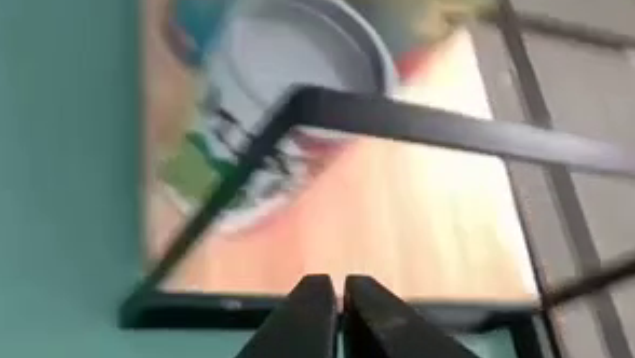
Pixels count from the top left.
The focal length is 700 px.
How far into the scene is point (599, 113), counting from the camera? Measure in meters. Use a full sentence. Looking through the camera, point (599, 113) is about 1.927 meters away.
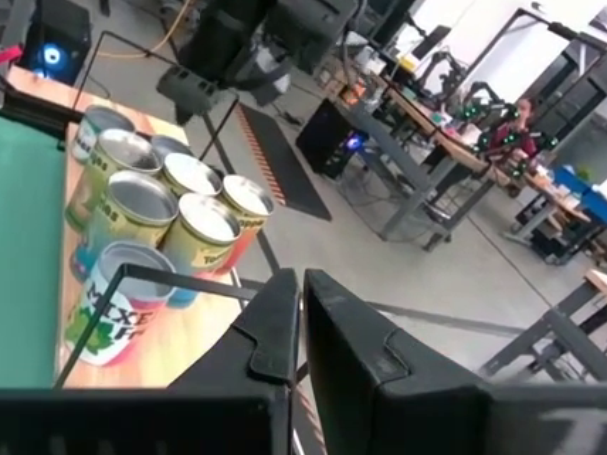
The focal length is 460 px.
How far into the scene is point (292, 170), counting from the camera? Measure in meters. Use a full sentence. Looking through the camera, point (292, 170) is about 3.358 meters away.
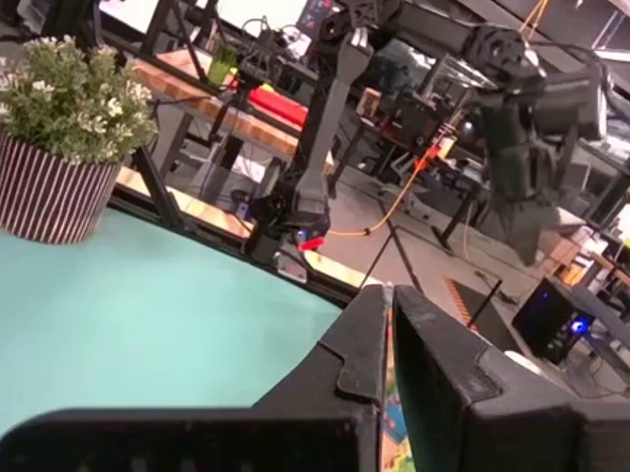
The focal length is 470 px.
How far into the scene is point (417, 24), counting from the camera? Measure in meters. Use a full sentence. Looking through the camera, point (417, 24) is about 0.615 meters away.
